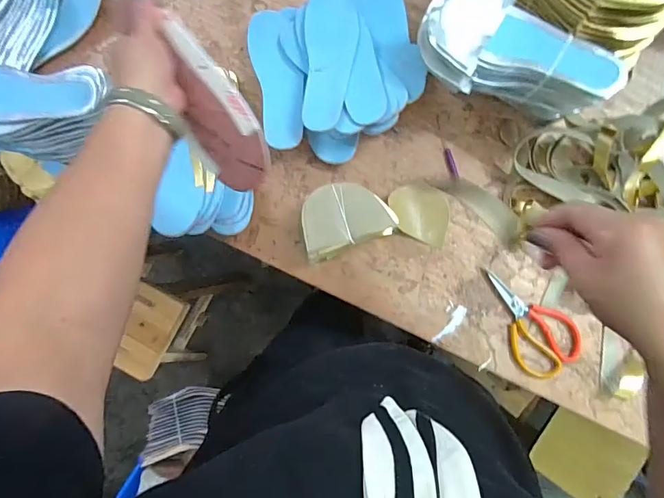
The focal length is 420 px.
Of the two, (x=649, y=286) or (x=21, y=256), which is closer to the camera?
(x=649, y=286)

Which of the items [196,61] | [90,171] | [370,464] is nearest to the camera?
[370,464]

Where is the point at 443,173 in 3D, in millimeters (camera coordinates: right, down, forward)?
(187, -126, 676)

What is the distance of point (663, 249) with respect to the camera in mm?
244

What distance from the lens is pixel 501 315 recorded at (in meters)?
0.654

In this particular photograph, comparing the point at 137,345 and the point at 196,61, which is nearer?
the point at 196,61

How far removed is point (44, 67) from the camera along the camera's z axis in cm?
75.3

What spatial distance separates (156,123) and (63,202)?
10.9cm

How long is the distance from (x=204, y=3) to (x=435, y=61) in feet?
1.482

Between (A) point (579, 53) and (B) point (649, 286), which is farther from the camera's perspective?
(A) point (579, 53)

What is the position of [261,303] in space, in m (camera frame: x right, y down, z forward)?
(-0.227, 0.179, 1.434)

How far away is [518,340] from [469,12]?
491mm

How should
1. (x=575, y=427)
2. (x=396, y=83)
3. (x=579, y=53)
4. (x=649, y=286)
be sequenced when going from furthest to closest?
(x=575, y=427) > (x=396, y=83) > (x=579, y=53) > (x=649, y=286)

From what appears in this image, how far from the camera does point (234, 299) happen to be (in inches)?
56.55

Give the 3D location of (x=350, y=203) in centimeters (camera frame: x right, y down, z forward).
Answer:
(3.0, -6.9, 63.0)

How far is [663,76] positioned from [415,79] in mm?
439

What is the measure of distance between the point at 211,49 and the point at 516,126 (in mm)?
541

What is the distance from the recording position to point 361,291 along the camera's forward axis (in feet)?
2.243

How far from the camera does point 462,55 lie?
54.7 cm

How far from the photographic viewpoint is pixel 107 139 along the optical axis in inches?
14.58

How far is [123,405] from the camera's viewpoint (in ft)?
4.370

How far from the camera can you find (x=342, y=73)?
63.7 cm
